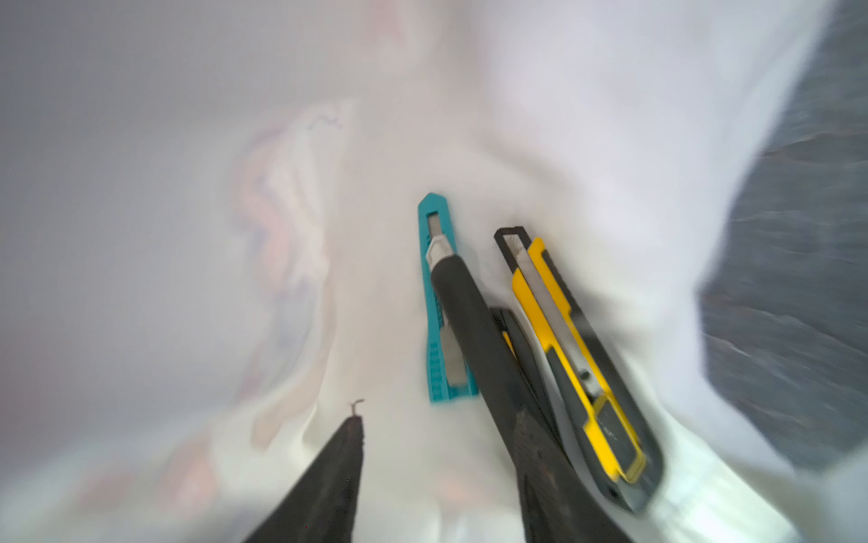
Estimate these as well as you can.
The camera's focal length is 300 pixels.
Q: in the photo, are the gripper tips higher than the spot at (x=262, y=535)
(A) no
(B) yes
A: (B)
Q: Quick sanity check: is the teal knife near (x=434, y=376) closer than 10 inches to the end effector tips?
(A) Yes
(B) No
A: (A)
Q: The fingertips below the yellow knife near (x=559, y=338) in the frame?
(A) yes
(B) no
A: (A)
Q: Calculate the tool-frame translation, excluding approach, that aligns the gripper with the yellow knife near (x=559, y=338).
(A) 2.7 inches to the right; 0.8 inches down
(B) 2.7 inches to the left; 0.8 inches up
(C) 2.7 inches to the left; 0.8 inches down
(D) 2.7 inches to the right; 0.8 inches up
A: (A)
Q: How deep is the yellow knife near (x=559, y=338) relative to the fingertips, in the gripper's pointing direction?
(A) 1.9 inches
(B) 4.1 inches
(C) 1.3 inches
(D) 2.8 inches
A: (D)
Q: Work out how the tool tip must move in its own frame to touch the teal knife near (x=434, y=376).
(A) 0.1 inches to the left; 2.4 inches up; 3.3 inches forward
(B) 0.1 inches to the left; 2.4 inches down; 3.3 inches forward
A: (B)
